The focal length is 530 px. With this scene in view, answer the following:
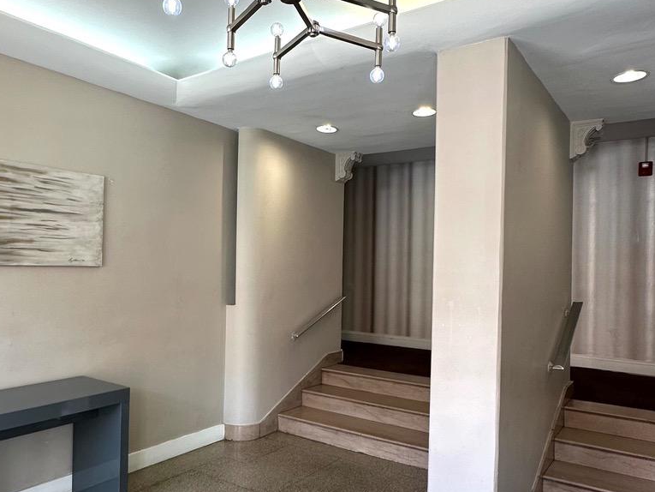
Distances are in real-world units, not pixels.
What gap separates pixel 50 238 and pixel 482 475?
2.75 m

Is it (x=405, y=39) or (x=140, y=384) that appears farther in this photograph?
(x=140, y=384)

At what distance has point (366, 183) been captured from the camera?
7.35m

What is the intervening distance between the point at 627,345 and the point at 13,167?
5713 millimetres

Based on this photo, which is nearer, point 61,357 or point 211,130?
point 61,357

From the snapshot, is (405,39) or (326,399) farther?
(326,399)

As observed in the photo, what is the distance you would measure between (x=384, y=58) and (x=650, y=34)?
1.24 m

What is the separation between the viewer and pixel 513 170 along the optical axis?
280 cm

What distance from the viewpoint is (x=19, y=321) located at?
2.99 meters

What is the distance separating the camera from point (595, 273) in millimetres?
5788

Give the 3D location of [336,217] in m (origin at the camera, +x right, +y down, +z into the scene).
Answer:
(0.08, -0.29, 5.45)

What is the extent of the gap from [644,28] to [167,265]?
317cm

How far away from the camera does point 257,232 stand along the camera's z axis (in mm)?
4442

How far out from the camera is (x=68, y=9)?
2.99m

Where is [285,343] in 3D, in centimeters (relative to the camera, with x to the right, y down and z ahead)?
(-38, 87, 476)

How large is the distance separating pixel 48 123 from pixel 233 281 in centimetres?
190

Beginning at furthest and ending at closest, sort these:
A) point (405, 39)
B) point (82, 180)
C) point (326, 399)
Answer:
point (326, 399) > point (82, 180) > point (405, 39)

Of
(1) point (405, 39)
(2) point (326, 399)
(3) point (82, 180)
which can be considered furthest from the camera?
(2) point (326, 399)

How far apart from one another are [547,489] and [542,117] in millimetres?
2347

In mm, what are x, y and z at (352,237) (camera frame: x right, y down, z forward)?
(327, -119, 7394)

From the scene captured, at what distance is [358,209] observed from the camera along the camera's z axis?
24.2 feet

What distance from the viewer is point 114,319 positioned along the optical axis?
3523 millimetres

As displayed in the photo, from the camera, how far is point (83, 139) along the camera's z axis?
3.34 m
